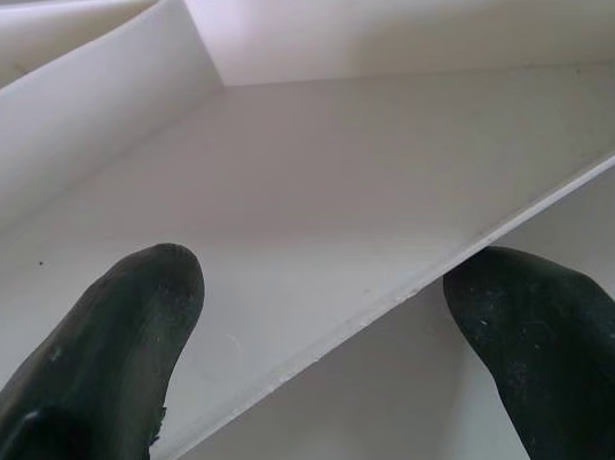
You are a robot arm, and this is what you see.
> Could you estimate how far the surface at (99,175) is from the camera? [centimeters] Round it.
That's 15 centimeters.
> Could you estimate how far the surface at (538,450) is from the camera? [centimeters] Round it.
That's 7 centimeters.
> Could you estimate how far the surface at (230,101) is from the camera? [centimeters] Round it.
That's 15 centimeters.
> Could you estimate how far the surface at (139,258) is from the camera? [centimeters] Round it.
That's 8 centimeters.
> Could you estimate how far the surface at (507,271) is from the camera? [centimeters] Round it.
That's 8 centimeters.
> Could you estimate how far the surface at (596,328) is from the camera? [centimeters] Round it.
That's 6 centimeters.
